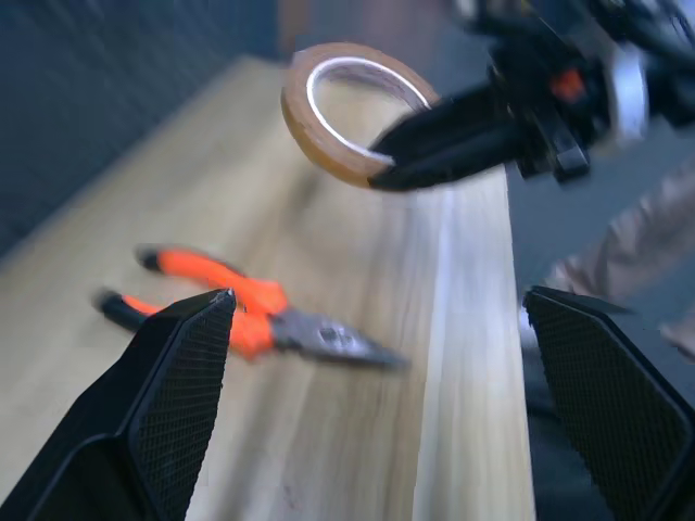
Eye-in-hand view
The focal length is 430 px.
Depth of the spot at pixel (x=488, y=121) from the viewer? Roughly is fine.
Its depth is about 20 centimetres.

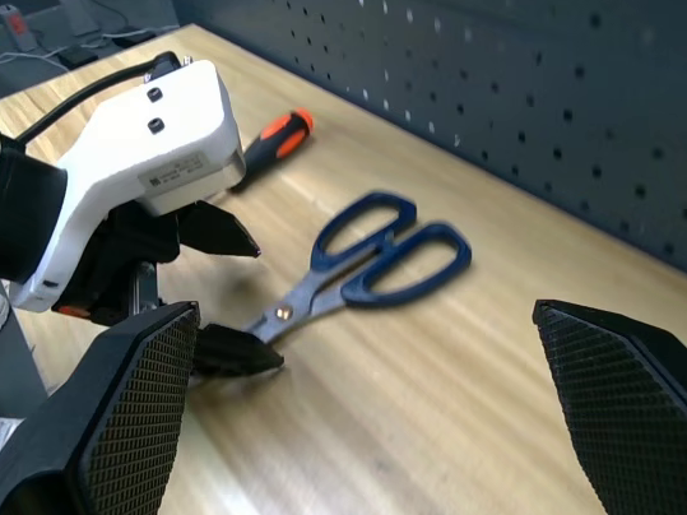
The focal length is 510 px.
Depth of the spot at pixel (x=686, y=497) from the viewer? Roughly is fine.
Its depth is about 6 centimetres.

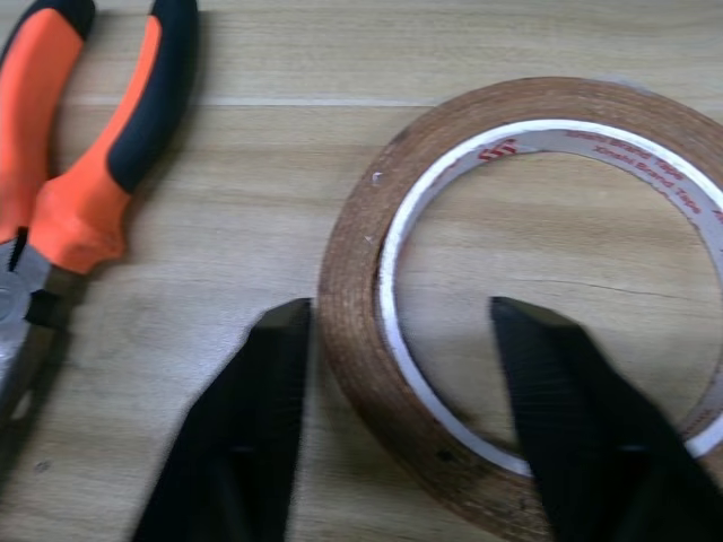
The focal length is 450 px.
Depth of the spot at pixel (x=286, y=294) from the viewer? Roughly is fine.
Its depth is about 12 centimetres.

